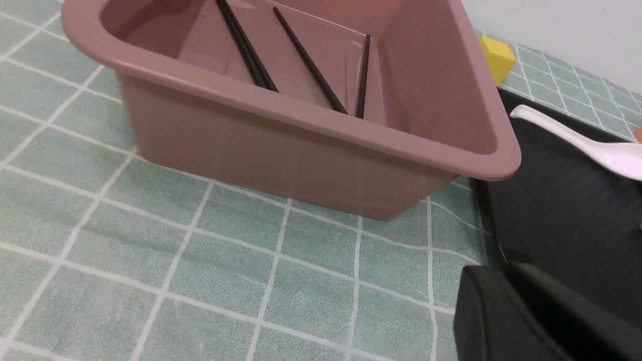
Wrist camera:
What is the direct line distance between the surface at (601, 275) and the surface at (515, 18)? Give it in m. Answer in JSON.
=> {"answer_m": 0.399}
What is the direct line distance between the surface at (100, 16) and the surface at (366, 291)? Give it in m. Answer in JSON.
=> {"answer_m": 0.188}
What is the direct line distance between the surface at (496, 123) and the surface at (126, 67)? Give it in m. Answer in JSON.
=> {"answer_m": 0.191}
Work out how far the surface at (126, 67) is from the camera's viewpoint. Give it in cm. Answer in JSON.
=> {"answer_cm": 18.1}
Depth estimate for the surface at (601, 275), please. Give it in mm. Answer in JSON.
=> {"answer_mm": 334}
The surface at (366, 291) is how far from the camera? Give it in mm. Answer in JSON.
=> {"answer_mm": 255}
